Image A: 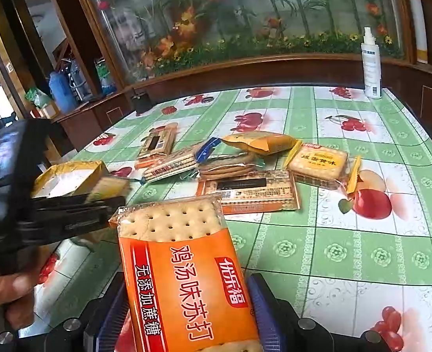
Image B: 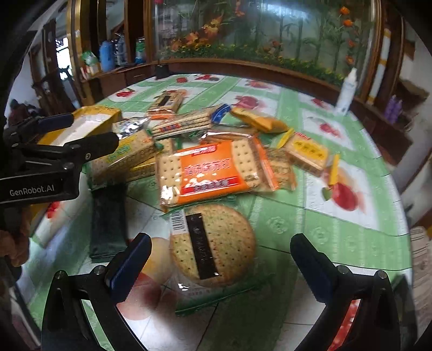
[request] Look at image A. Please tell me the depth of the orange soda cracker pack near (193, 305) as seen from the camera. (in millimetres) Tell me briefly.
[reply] Depth: 92 millimetres.
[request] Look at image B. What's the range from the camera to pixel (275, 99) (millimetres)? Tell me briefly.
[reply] About 389 millimetres from the camera.
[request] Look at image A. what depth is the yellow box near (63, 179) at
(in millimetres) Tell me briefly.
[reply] Around 472 millimetres.
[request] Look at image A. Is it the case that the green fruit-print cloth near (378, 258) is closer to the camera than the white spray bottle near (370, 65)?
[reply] Yes
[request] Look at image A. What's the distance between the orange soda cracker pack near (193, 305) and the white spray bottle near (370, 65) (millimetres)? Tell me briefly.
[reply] 599 millimetres
